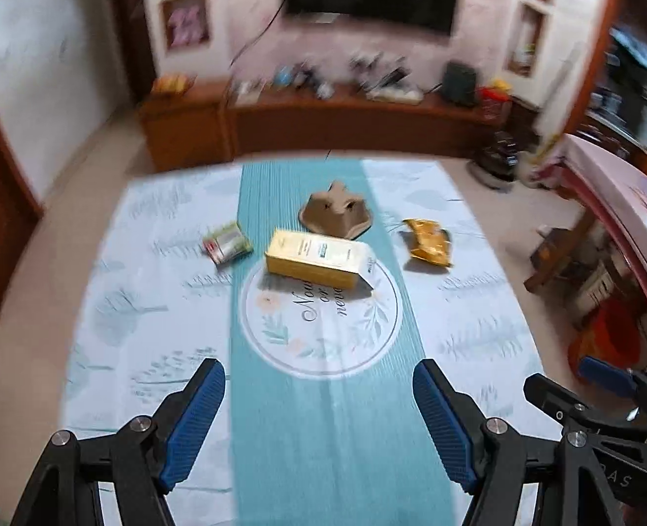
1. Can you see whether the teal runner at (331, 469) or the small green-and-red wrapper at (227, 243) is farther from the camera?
the small green-and-red wrapper
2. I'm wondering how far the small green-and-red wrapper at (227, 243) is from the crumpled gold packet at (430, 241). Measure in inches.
approx. 11.6 in
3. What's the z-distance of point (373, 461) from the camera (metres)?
approx. 0.268 m
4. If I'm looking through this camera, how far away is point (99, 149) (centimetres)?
approx. 192.6 cm
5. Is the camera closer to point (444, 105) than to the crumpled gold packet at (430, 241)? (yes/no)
no
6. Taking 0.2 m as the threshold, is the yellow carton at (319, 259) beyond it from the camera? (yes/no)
yes
